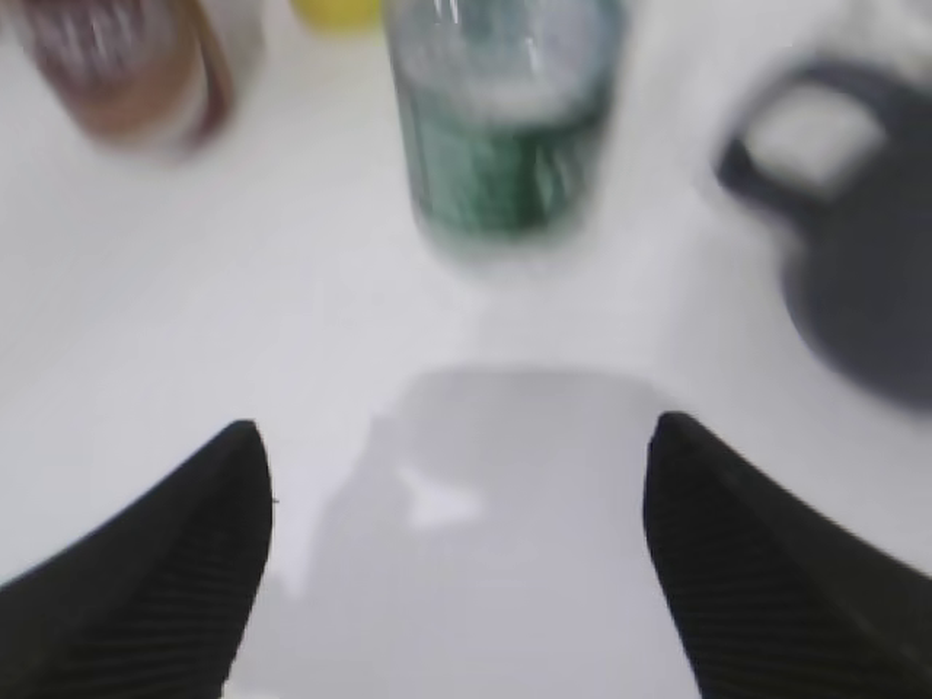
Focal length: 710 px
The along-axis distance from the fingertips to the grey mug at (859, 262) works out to 7 centimeters.
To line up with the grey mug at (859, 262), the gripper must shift right.
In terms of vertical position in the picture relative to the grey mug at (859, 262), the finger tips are further down.
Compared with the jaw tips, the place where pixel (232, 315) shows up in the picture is higher.
